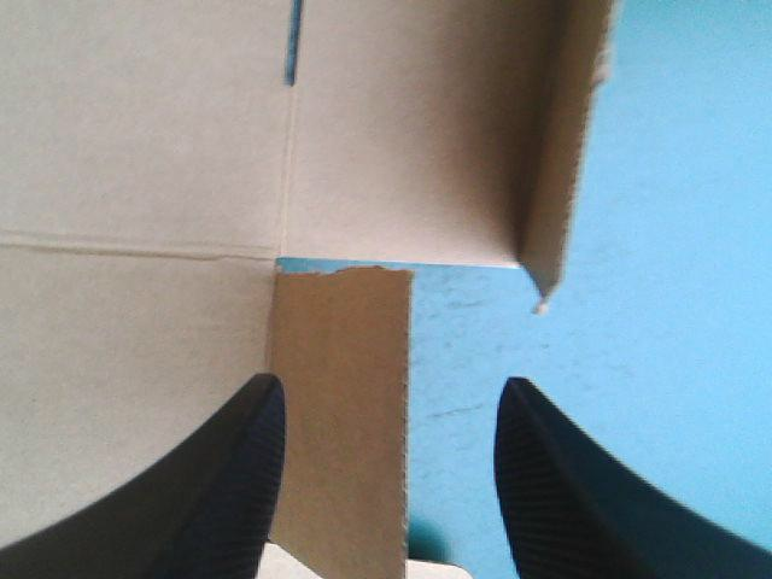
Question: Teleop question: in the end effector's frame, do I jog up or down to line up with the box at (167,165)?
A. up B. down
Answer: A.

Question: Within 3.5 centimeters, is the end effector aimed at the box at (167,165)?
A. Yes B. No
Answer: B.

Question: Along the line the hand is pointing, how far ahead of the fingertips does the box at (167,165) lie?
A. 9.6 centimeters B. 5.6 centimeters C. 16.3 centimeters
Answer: A.

